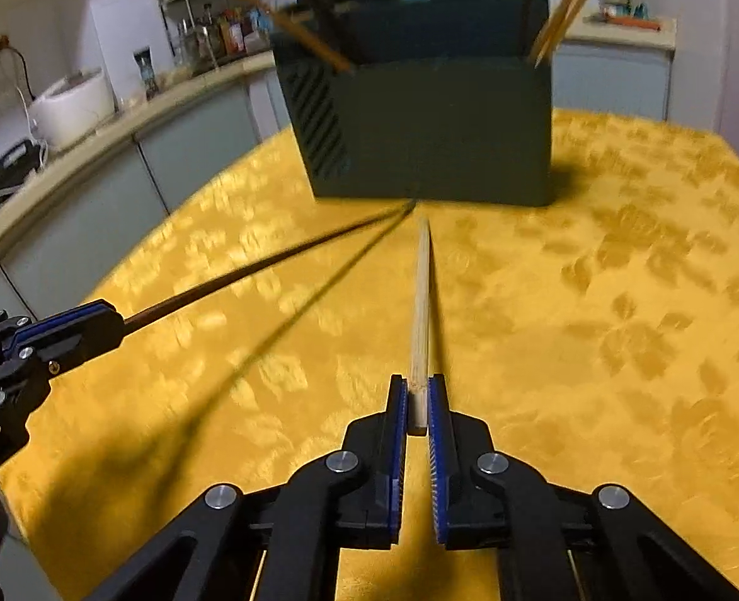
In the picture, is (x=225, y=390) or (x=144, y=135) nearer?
(x=225, y=390)

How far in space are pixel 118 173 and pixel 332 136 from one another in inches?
27.69

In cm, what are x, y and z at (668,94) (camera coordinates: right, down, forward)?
(71.2, -50.8, 63.4)

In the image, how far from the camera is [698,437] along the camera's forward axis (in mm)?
118

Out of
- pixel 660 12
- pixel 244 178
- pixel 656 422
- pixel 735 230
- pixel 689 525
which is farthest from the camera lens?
pixel 660 12

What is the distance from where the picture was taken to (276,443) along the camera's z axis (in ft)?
0.571

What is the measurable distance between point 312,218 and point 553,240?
0.196 m

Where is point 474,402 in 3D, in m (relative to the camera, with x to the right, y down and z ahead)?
(0.047, 0.047, 0.168)

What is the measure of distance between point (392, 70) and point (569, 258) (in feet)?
0.573

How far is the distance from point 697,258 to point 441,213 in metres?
0.197

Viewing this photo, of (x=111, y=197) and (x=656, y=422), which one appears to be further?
(x=111, y=197)

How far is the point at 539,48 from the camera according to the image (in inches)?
7.39

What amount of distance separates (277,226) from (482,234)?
177 mm

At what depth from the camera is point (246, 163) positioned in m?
0.493

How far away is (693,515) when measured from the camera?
0.096 m

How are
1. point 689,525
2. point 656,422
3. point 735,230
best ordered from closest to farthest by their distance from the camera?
1. point 689,525
2. point 656,422
3. point 735,230

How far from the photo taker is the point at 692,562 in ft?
0.116

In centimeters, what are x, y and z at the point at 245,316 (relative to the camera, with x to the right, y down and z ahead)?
(-8.3, 1.1, 24.8)

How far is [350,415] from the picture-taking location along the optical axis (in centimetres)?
17.7

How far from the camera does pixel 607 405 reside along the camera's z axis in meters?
0.147

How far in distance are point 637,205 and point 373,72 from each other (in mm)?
229

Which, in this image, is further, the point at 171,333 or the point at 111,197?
the point at 111,197

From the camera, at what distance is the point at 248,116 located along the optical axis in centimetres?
109.0
